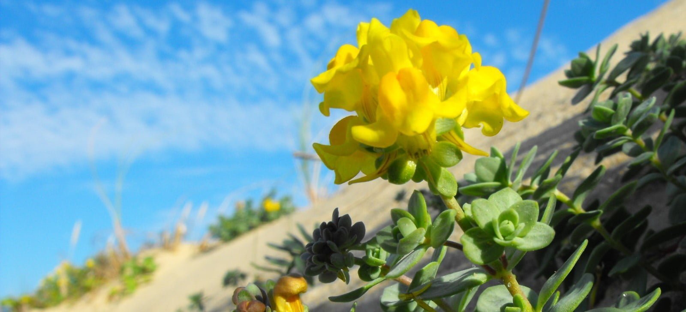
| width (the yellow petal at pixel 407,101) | 13 millimeters. |
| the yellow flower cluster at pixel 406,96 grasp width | 50 millimeters. |
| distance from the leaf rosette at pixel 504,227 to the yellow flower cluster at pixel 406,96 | 42 millimeters. |
